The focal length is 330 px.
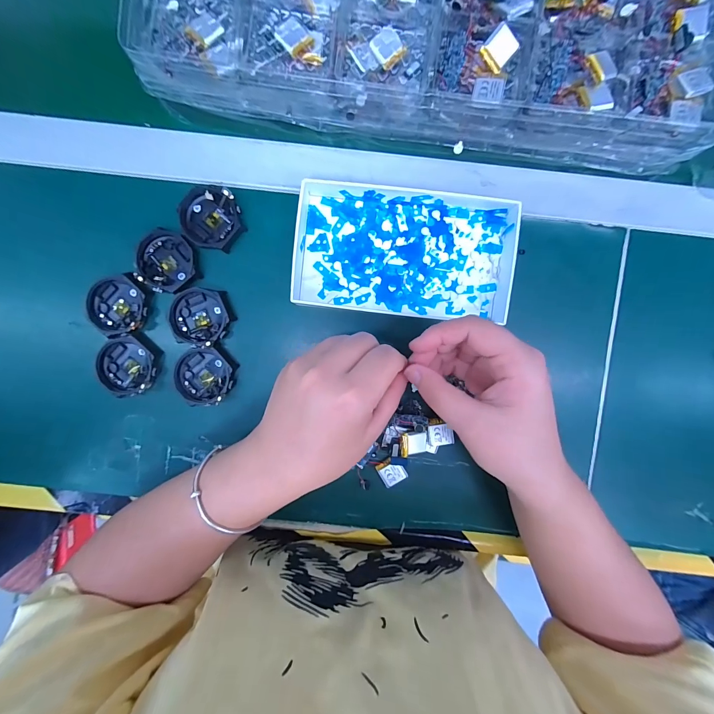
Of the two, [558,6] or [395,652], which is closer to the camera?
[395,652]

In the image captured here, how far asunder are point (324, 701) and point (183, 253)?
0.322 metres

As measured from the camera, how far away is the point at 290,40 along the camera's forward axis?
0.806 feet

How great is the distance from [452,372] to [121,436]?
0.973 feet

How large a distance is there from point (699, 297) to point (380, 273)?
0.301 metres

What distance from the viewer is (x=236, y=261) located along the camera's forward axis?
11.77 inches

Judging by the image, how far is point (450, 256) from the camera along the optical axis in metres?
0.282

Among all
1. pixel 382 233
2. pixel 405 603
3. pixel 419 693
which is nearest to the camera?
pixel 419 693

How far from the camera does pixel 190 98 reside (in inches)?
10.46

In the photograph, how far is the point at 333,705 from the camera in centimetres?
17.3

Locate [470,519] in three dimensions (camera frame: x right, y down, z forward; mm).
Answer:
(104, 148, 301)

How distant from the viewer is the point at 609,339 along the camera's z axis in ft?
0.957

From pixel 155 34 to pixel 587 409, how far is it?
1.495 ft

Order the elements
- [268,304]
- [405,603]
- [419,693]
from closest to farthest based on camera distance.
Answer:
[419,693], [405,603], [268,304]

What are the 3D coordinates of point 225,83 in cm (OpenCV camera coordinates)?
(-9.9, -20.6, 24.9)

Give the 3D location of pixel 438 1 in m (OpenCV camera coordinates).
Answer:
(0.061, -0.268, 0.249)

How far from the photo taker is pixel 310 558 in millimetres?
260

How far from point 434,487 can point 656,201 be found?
31.8 centimetres

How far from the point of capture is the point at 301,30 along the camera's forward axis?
24.6 cm

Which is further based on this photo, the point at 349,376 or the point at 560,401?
the point at 560,401

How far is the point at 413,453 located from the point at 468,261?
0.562 ft

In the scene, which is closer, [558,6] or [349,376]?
[349,376]

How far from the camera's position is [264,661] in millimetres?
181
